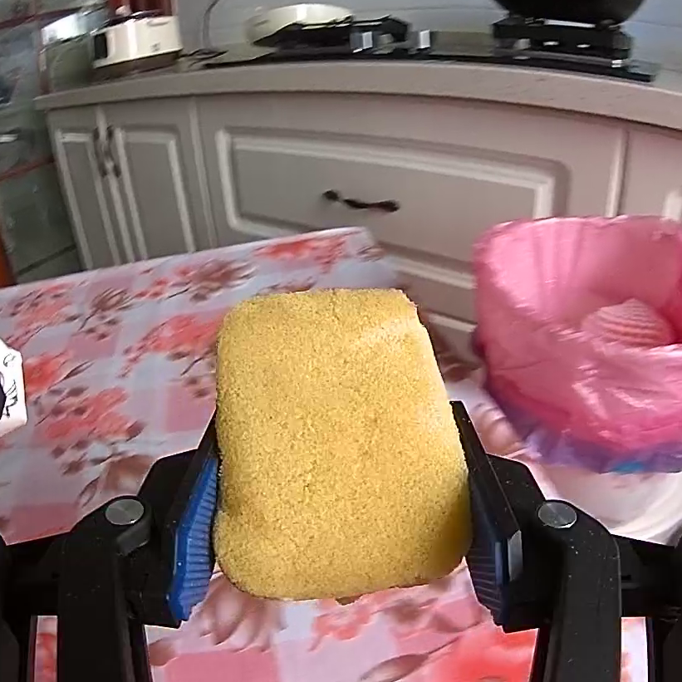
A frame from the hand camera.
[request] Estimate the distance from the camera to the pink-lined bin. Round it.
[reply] 28 centimetres or so.
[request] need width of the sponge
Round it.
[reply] It's about 5 centimetres across.
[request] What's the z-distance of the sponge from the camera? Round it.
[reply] Estimated at 9 centimetres.
